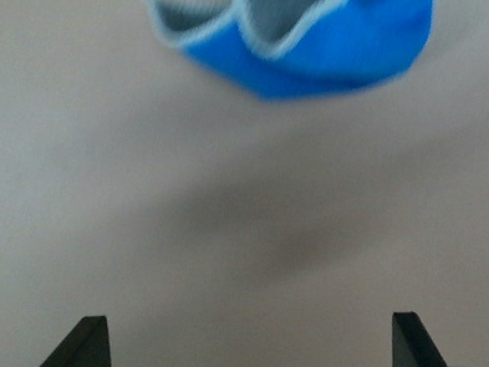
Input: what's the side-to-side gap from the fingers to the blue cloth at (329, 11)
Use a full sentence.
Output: Centering the tool tip on the blue cloth at (329, 11) calls for a sideways translation of 1.3in right.
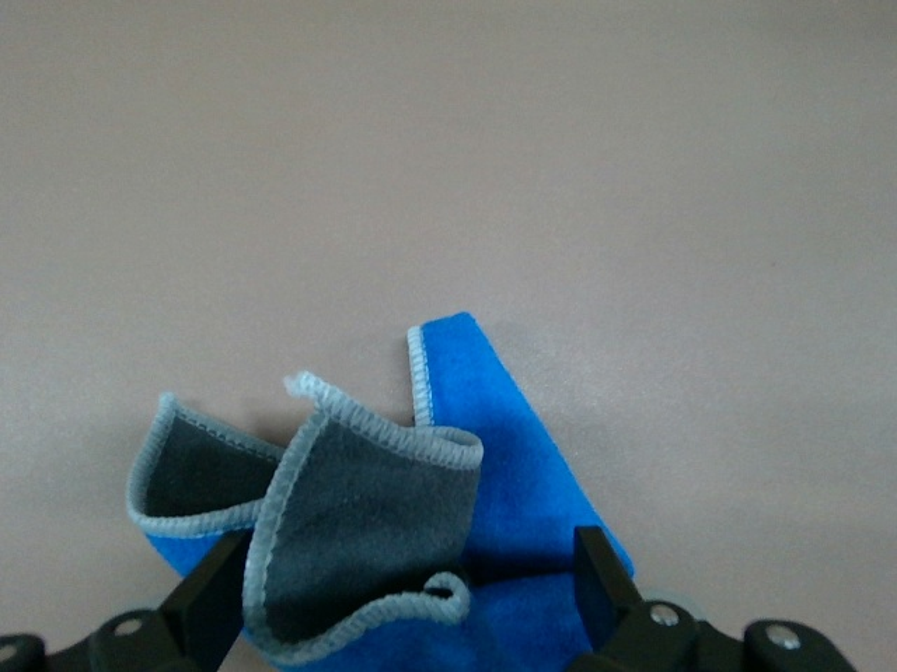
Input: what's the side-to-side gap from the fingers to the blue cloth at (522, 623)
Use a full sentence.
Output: Centering the tool tip on the blue cloth at (522, 623) calls for a sideways translation of 1.2in right.
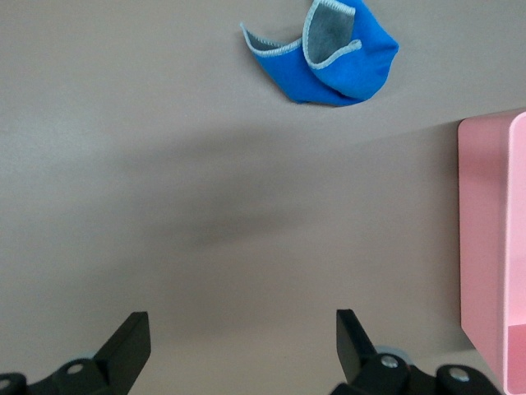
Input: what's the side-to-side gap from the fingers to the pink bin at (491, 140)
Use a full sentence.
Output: Centering the tool tip on the pink bin at (491, 140) calls for a sideways translation of 9.4in right.
